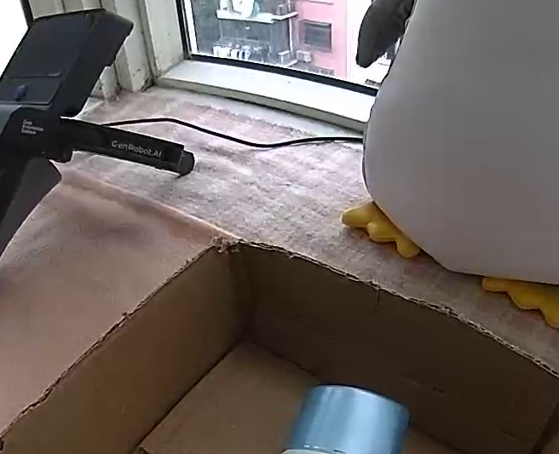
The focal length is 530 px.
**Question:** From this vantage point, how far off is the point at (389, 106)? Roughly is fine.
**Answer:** Roughly 30 cm from the viewpoint.

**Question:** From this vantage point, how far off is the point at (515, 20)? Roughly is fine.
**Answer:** Roughly 23 cm from the viewpoint.

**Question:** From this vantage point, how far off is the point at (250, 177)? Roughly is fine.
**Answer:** Roughly 40 cm from the viewpoint.

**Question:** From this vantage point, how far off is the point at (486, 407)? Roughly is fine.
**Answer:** Roughly 19 cm from the viewpoint.

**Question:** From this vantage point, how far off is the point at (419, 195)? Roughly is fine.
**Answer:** Roughly 30 cm from the viewpoint.

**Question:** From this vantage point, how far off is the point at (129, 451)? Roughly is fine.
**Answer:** Roughly 21 cm from the viewpoint.

